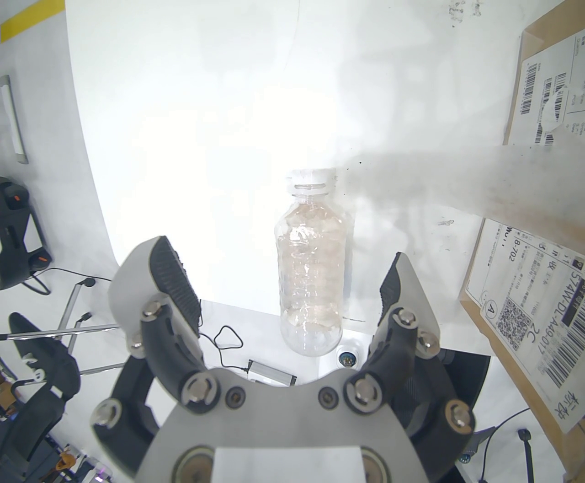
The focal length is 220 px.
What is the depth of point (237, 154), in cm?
22.5
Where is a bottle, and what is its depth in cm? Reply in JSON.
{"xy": [309, 233], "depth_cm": 19.2}
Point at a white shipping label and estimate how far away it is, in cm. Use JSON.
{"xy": [523, 287], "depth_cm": 14.6}
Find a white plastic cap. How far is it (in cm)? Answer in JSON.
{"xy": [301, 181], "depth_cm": 18.2}
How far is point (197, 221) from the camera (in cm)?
27.0
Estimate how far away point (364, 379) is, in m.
0.061
